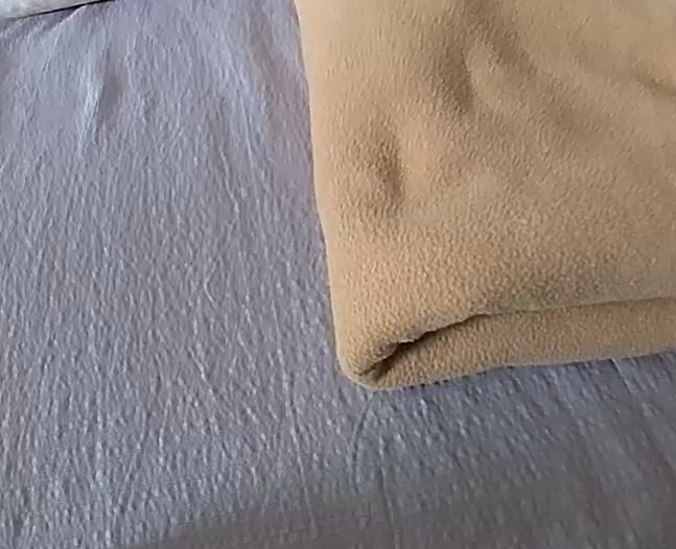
the spot at (354, 433) or the spot at (637, 251) farther away	the spot at (354, 433)
range to the spot at (606, 203)	13.3 cm
the spot at (495, 450) distance from viewpoint	14.7 cm
estimated depth of the spot at (27, 88)	26.5 cm
the spot at (393, 443) camera depth	14.8 cm
the spot at (317, 430) z-depth	15.1 cm
